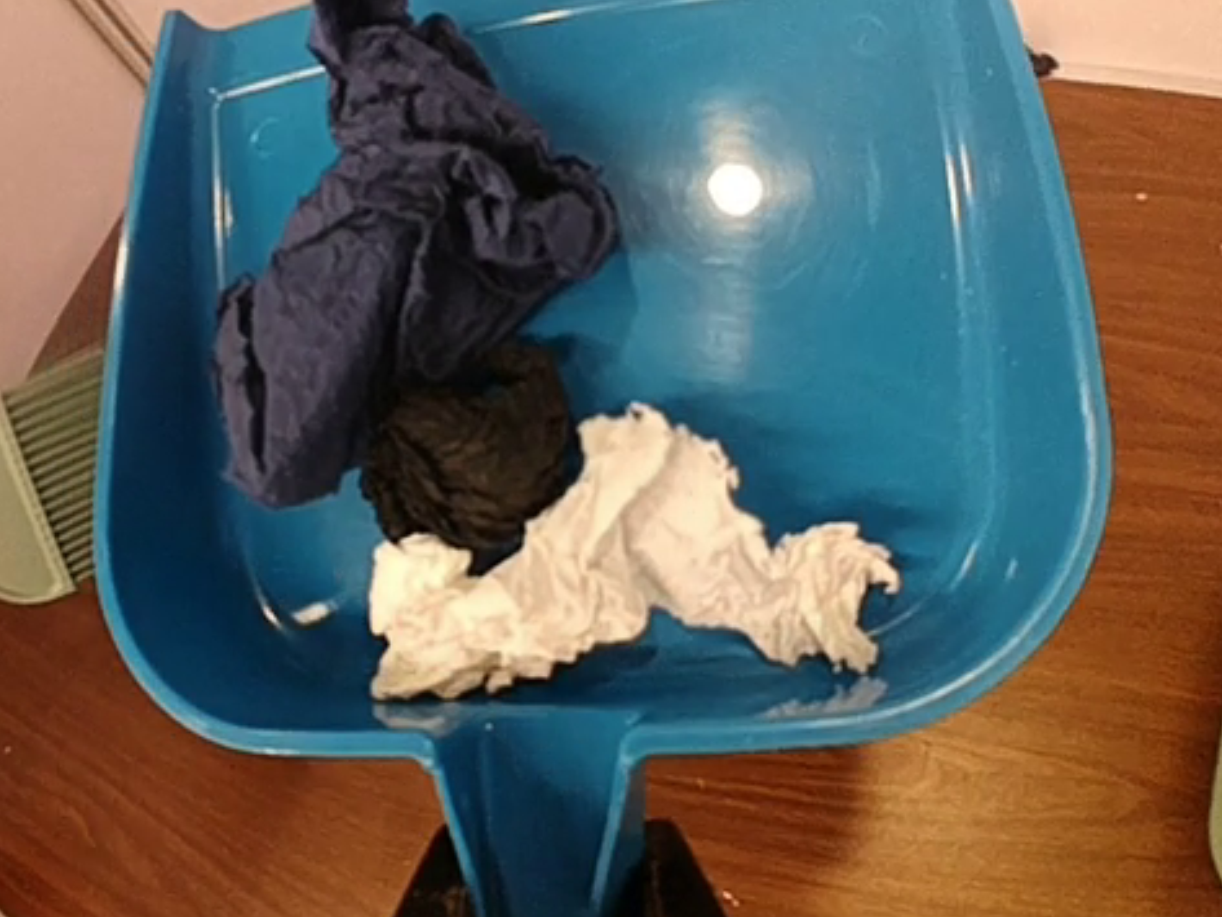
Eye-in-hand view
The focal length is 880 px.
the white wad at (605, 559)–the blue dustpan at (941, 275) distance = 2.1 inches.
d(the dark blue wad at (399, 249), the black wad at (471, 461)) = 1.0 inches.
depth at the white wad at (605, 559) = 3.9 inches.
